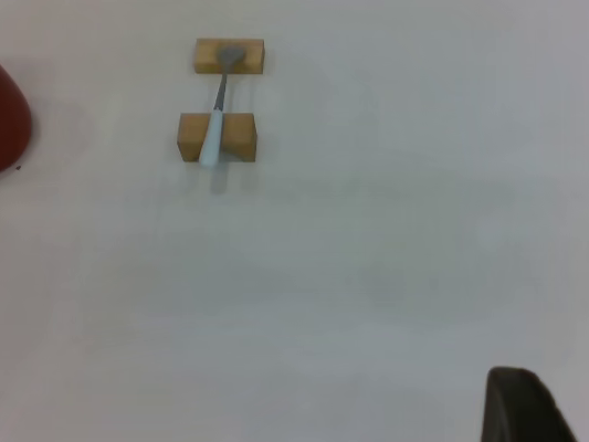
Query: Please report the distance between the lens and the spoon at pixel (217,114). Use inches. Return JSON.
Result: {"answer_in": 21.8}
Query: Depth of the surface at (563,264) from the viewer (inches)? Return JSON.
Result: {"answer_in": 20.2}
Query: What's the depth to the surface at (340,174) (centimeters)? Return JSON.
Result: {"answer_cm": 56.0}
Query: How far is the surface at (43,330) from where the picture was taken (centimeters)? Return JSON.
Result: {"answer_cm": 49.8}
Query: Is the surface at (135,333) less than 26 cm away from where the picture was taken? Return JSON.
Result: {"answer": false}
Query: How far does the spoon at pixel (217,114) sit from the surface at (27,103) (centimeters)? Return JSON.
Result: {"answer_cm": 17.1}
